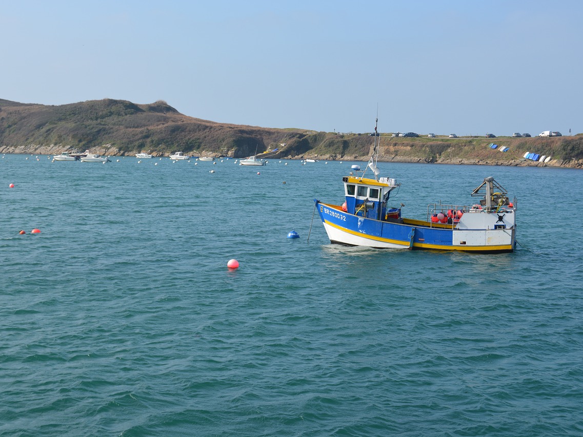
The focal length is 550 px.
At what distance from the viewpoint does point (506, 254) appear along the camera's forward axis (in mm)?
34402

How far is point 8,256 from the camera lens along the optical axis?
1173 inches

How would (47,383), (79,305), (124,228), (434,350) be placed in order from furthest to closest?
(124,228), (79,305), (434,350), (47,383)

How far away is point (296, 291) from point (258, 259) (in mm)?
6827

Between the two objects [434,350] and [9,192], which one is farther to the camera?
[9,192]

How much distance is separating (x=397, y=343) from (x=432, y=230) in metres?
16.1

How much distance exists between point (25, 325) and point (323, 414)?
452 inches

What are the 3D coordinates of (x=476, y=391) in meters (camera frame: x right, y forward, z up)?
(5.05, 15.05, -4.74)

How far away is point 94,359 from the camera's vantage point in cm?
1655

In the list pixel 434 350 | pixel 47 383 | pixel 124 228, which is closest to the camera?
pixel 47 383

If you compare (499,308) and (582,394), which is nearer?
(582,394)

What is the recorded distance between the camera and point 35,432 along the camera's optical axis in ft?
41.1

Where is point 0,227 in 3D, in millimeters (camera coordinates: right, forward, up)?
(-20420, 39331, -614)

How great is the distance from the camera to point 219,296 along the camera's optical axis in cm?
2356

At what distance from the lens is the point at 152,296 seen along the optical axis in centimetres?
2297

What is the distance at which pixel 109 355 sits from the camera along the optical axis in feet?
55.2

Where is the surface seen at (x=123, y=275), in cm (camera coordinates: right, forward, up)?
(-788, 2626, -270)

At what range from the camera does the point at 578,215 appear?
55.9 meters

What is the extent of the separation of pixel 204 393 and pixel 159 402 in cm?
118

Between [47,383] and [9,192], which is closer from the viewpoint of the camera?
[47,383]

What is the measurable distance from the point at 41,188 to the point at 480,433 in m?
67.5

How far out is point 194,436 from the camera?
494 inches

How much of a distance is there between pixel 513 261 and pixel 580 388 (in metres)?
17.9
